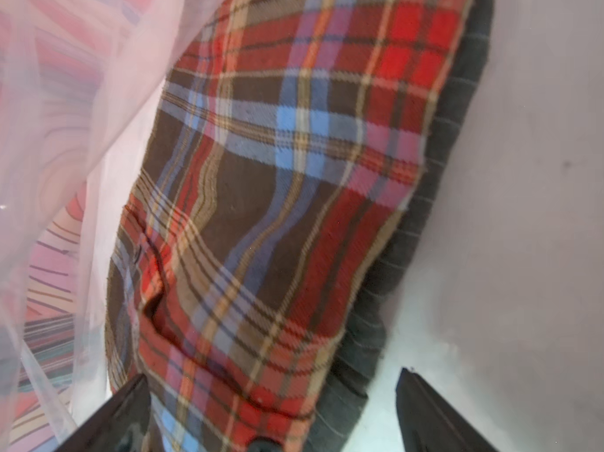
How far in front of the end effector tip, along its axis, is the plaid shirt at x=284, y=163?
48 mm.
